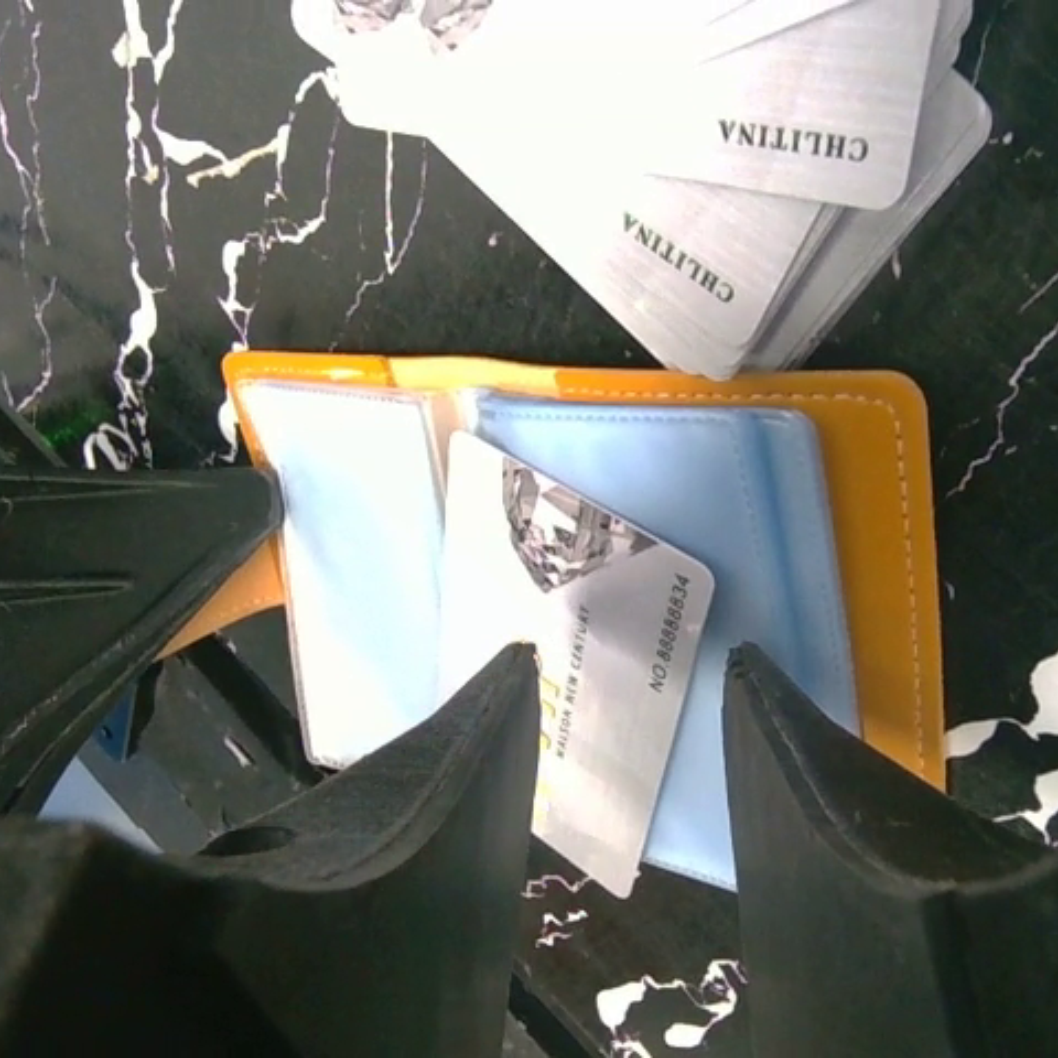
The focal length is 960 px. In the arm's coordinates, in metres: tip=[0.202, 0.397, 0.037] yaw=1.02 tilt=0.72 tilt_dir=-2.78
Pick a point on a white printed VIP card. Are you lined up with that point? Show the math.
White printed VIP card: at (565, 583)
Going straight down, the gripper lands at: (657, 637)
Offset right in the picture ≈ -0.018 m
Offset up in the picture ≈ 0.004 m
Picture right, in the arm's axes = (cos(yaw), sin(yaw)) = (cos(1.02), sin(1.02)) = (0.523, 0.852)
Picture up, in the arm's axes = (-sin(yaw), cos(yaw)) = (-0.852, 0.523)
Move = offset right × picture right + offset up × picture up = -0.018 × (0.523, 0.852) + 0.004 × (-0.852, 0.523) = (-0.013, -0.013) m
New position = tip + move = (0.202, 0.397) + (-0.013, -0.013) = (0.189, 0.384) m
Length of the move = √((-0.013)² + (-0.013)²) = 0.018 m
Lined up (within 0.02 m)? 0.018 < 0.02, so yes
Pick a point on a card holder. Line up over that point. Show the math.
Card holder: at (706, 472)
Going straight down, the gripper lands at: (657, 637)
Offset right in the picture ≈ 0.008 m
Offset up in the picture ≈ 0.031 m
Picture right, in the arm's axes = (cos(yaw), sin(yaw)) = (cos(1.02), sin(1.02)) = (0.523, 0.852)
Picture up, in the arm's axes = (-sin(yaw), cos(yaw)) = (-0.852, 0.523)
Move = offset right × picture right + offset up × picture up = 0.008 × (0.523, 0.852) + 0.031 × (-0.852, 0.523) = (-0.022, 0.023) m
New position = tip + move = (0.202, 0.397) + (-0.022, 0.023) = (0.180, 0.420) m
Length of the move = √((-0.022)² + 0.023²) = 0.032 m
Lined up before the move (within 0.02 m)? 0.032 ≥ 0.02, so no
